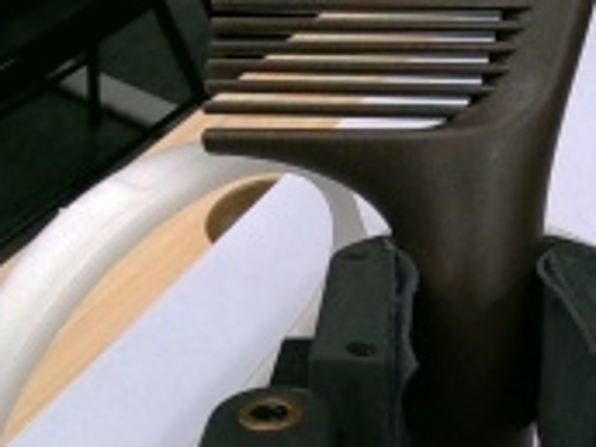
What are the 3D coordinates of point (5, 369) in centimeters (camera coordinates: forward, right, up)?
(9.5, -3.4, -1.8)

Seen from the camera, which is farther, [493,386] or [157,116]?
[157,116]

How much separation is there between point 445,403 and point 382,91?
0.042 meters

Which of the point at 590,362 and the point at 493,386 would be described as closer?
the point at 590,362

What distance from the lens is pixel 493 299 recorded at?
0.097 m

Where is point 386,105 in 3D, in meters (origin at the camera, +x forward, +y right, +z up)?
(0.101, 0.012, 0.015)

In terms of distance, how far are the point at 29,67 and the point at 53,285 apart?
97.2 centimetres

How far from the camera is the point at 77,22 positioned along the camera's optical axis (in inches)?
40.42

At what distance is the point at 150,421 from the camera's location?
0.250 meters

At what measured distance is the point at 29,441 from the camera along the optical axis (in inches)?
10.10

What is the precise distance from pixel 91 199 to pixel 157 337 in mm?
178

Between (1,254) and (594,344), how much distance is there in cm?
137.3

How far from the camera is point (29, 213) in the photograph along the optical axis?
1.411 meters

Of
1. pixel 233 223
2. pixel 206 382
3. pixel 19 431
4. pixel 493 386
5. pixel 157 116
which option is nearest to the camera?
pixel 493 386

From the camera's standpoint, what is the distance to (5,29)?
3.277ft

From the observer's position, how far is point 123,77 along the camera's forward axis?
5.440 ft

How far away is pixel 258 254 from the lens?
0.964ft

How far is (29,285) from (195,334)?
0.178 metres

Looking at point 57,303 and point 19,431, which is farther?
point 19,431

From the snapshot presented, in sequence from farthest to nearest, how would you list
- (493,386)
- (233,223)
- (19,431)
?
(233,223)
(19,431)
(493,386)

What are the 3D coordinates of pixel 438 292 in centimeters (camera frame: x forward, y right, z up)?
(9.8, 1.9, -0.9)

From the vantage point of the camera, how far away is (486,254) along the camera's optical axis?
0.096 meters

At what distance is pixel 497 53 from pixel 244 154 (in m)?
0.036
